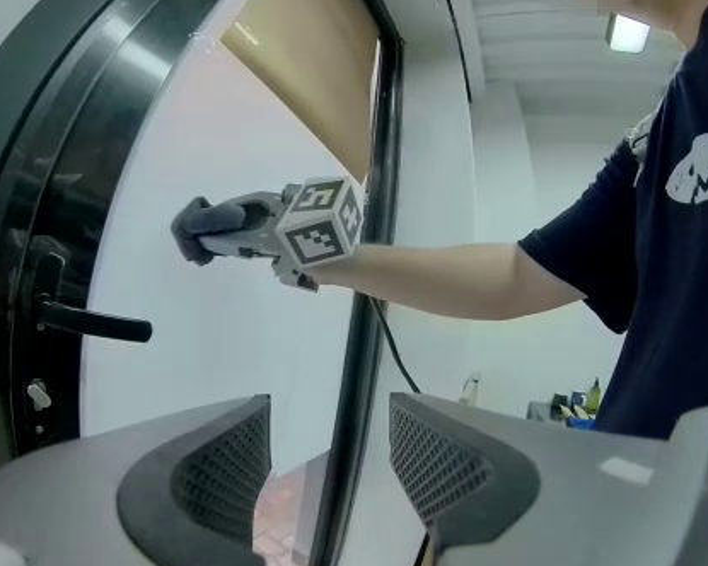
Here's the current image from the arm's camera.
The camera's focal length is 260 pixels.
Prompt: Can you estimate how far the spot at (302, 94) is from the spot at (140, 109)? [m] Number only.
Response: 0.392

Prompt: Between the spot at (140, 109) and the spot at (362, 500), what's closest to the camera?
Response: spot at (140, 109)

Prompt: Of the spot at (374, 258) and the spot at (231, 336), is the latter farther from the camera? Write 1 for yes and 0 for no.
Response: 1

Prompt: How far back from the lens is the spot at (435, 323)? [m] Number only.
Response: 0.850

Prompt: The spot at (302, 94) or the spot at (219, 193), which one's closer?
Response: spot at (219, 193)

